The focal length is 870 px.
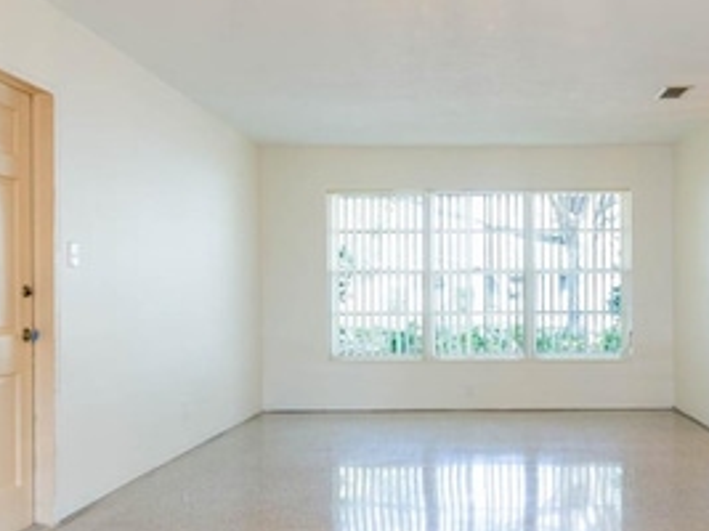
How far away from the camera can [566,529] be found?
4.00 meters

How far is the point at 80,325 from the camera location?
479 centimetres

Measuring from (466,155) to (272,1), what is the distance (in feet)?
14.1

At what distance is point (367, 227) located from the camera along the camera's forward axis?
848cm

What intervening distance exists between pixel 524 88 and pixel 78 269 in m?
3.01

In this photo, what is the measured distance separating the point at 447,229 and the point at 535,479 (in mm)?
3634

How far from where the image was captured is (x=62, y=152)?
4616 mm

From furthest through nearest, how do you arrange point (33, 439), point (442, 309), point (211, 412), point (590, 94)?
1. point (442, 309)
2. point (211, 412)
3. point (590, 94)
4. point (33, 439)

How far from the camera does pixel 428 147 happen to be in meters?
8.26

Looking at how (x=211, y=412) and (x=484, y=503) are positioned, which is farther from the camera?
(x=211, y=412)

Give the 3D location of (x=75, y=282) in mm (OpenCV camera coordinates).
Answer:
(-1386, 94, 4750)

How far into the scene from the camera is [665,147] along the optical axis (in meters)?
7.88

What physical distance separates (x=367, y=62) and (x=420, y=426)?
3.36 metres

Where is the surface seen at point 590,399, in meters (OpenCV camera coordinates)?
(2.25, 1.27, 7.98)

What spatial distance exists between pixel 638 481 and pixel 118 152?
3.57 meters

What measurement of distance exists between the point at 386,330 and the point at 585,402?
6.66 feet

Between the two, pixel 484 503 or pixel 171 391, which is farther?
pixel 171 391

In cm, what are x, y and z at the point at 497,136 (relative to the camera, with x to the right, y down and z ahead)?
(129, -114, 764)

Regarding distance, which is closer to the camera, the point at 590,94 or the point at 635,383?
the point at 590,94

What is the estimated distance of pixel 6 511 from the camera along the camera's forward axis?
4.29 metres

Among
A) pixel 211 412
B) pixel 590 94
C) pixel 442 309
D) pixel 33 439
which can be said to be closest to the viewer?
pixel 33 439

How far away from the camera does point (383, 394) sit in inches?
328

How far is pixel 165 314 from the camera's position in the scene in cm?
601
